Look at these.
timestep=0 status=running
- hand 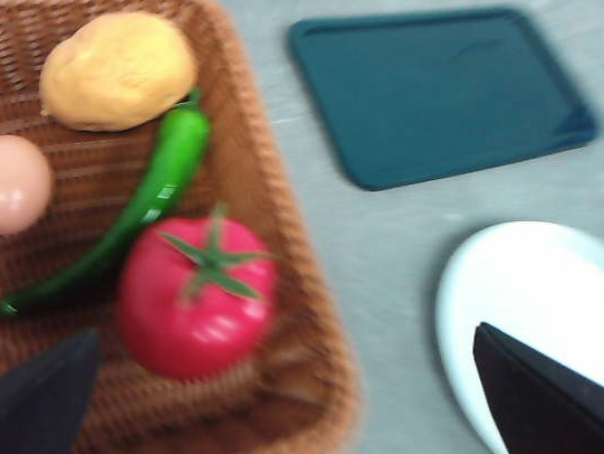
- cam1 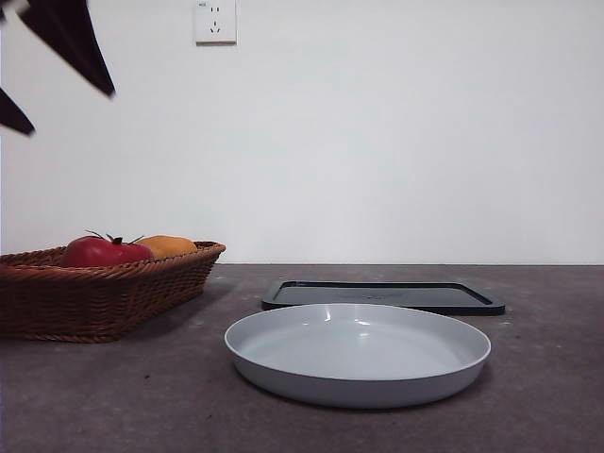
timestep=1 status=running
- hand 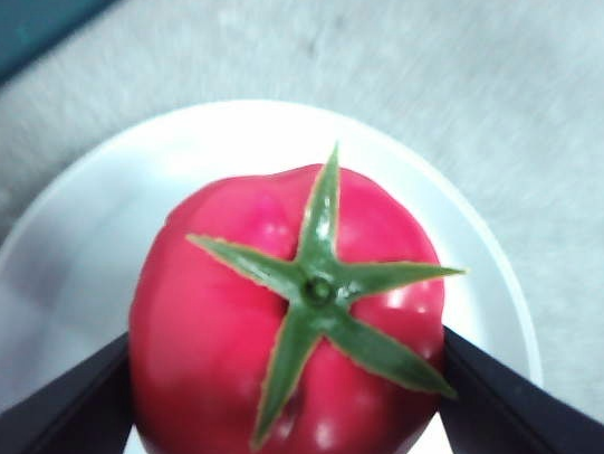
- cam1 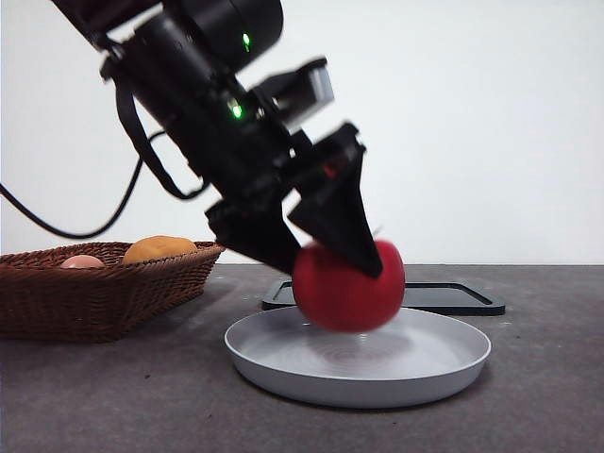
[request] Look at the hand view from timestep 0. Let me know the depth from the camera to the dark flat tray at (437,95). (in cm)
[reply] Around 43.8 cm
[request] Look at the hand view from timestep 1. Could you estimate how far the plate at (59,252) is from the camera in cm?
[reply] Around 17.3 cm
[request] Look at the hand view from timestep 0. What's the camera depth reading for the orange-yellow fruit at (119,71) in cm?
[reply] Around 28.4 cm
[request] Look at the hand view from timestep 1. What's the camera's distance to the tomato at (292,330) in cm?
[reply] Around 10.0 cm
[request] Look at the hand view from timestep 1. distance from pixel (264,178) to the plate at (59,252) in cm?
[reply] Around 9.0 cm
